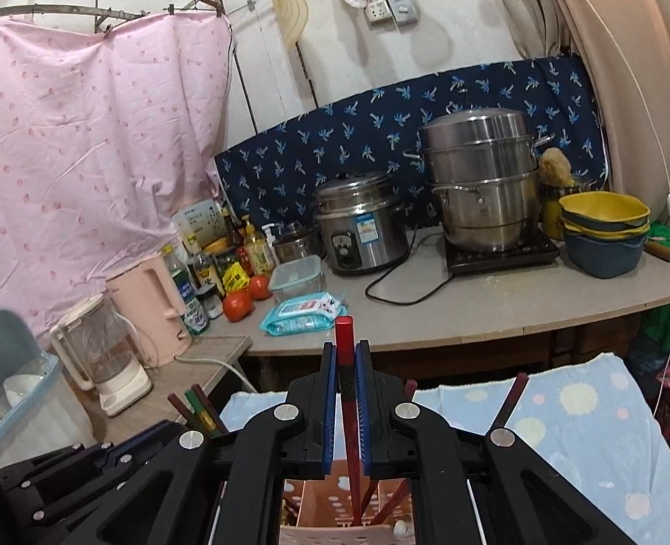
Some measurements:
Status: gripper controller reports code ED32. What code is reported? The gripper controller reports code ED32.
I want to know how far the red chopstick @ x=348, y=389 is from the camera. Measure in centimeters. Number only. 11.4
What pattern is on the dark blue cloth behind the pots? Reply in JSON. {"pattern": "small light blue and white bird-like shapes"}
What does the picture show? A black gripper holds a dark red stick above a pink holder, in front of a cluttered kitchen counter with pots, bottles and appliances.
i need the depth for pixel x=204, y=239
Measure in centimeters. Number only. 108.3
